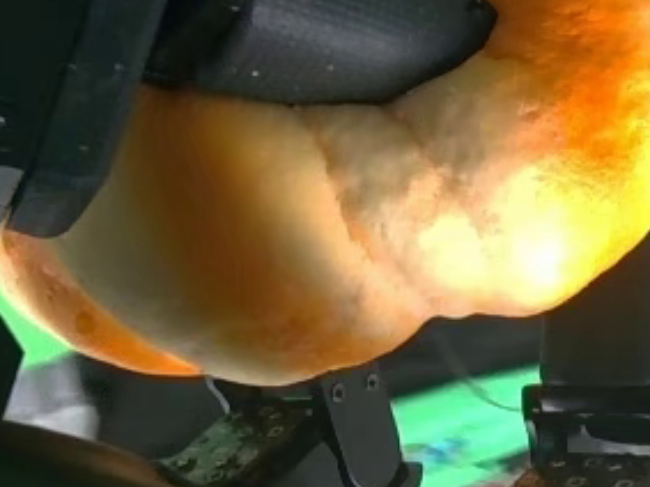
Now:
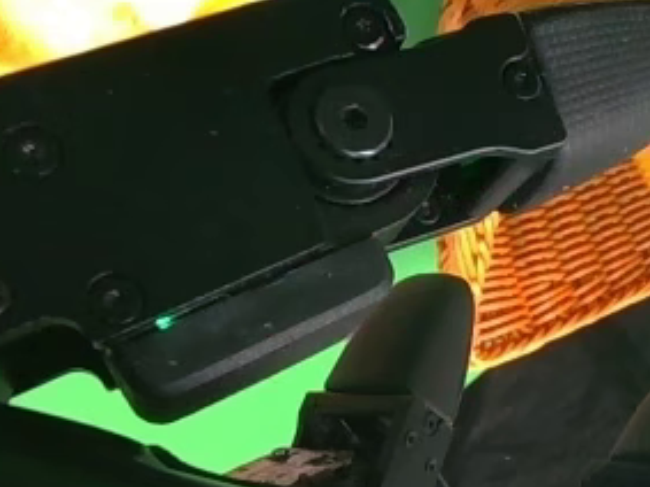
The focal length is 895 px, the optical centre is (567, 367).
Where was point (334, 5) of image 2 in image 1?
moved
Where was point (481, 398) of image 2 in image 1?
hidden
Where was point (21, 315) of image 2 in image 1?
on the gripper
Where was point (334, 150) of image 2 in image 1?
moved
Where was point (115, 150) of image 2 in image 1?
moved
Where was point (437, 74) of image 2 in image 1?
moved
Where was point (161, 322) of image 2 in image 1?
moved
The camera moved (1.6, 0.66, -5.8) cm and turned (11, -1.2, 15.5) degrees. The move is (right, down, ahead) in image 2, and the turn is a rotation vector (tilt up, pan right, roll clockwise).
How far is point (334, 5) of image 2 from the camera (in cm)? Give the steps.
In image 1: it moved, so can't triangulate
Depth by eye ≈ 8.3 cm
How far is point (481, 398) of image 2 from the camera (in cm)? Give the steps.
In image 1: hidden, so can't triangulate
Depth by eye ≈ 91.9 cm
